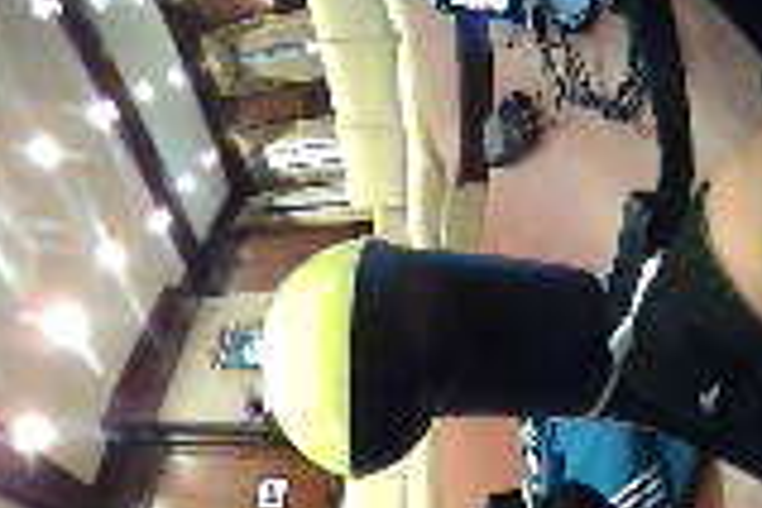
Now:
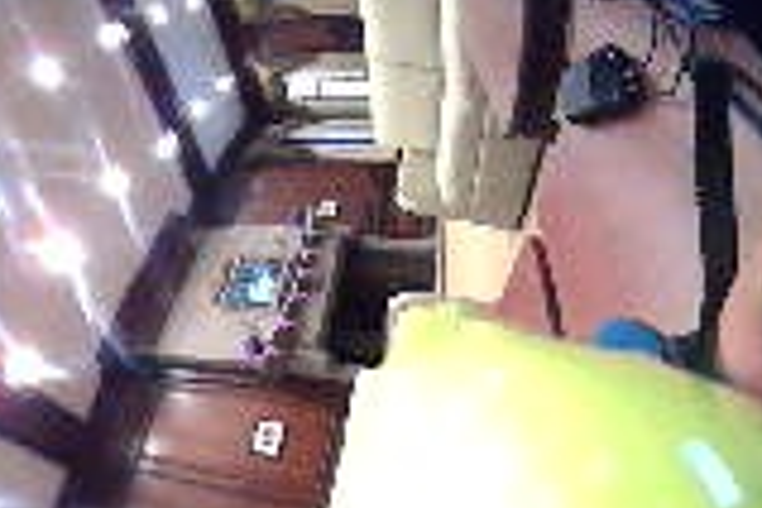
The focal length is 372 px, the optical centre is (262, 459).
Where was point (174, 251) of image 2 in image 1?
[171, 322]
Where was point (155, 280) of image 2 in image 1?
[154, 350]
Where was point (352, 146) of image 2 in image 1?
[329, 209]
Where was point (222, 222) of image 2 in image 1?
[215, 292]
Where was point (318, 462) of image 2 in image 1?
out of view
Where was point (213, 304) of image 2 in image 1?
[211, 370]
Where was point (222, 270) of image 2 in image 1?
[218, 337]
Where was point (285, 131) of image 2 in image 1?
[267, 201]
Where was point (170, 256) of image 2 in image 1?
[167, 327]
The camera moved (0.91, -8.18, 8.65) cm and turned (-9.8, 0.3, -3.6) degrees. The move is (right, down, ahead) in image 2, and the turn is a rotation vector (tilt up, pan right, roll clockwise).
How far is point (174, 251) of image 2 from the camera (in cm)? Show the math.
Same point in image 1: (171, 322)
Lens distortion: too large to triangulate
Depth ≈ 489.9 cm
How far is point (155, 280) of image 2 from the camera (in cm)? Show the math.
Same point in image 1: (154, 350)
Lens distortion: too large to triangulate
Depth ≈ 480.8 cm
